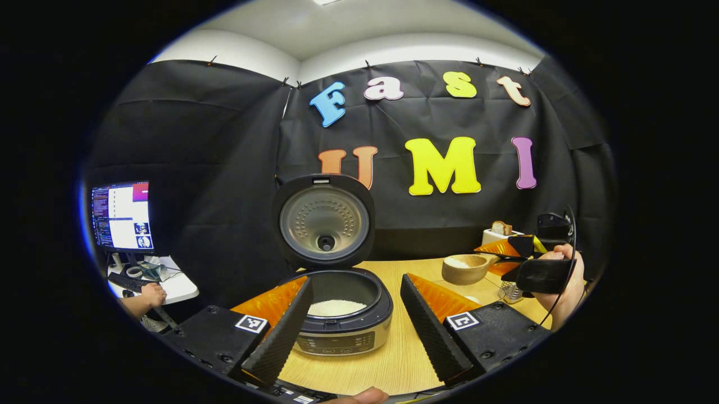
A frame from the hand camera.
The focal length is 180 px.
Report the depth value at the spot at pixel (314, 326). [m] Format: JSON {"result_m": 0.182}
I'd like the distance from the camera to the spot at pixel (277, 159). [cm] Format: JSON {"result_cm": 95.3}
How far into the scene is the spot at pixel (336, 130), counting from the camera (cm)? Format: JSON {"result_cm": 89.6}
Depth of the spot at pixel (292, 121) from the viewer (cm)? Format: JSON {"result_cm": 94.9}
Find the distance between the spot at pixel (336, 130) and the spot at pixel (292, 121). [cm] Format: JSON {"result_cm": 31.7}
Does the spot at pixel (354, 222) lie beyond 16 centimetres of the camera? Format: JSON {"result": true}
